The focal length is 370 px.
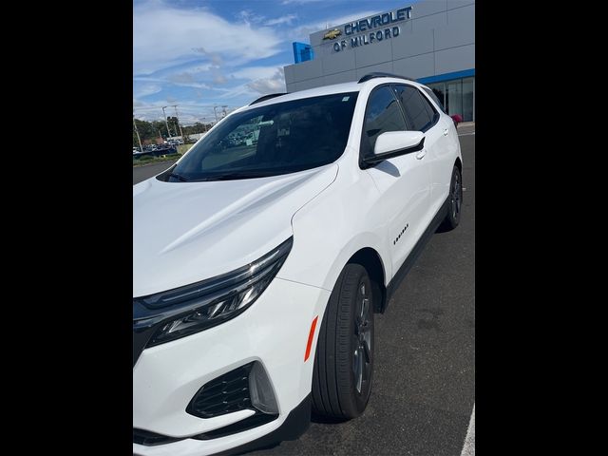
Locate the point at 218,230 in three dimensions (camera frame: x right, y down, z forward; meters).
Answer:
(-0.35, 0.01, 1.51)

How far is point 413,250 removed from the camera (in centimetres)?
271

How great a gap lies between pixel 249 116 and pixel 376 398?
88.1 inches

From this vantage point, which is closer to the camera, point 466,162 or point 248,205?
point 248,205

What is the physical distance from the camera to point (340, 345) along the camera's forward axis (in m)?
1.62

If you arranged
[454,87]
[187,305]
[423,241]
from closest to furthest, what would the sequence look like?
[187,305], [423,241], [454,87]

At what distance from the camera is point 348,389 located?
64.7 inches

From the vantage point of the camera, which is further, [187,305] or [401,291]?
[401,291]

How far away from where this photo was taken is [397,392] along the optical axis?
2.01 meters

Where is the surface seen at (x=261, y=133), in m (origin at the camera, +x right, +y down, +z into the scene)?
(-0.32, -0.71, 2.77)

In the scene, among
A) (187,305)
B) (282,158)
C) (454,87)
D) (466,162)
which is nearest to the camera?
(187,305)

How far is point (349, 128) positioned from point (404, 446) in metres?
1.74

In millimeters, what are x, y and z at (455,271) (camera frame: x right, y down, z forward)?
(1384, 395, 3352)

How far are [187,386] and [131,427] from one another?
21cm

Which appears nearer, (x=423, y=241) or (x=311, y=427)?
(x=311, y=427)

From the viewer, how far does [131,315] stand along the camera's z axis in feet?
3.96

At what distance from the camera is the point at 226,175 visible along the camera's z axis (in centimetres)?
232

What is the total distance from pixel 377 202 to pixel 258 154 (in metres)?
0.95

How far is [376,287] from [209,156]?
1.54 metres

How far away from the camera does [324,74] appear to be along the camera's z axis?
3108cm

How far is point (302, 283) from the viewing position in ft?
4.69

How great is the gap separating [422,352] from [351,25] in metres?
32.0

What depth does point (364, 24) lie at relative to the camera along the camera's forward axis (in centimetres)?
2894
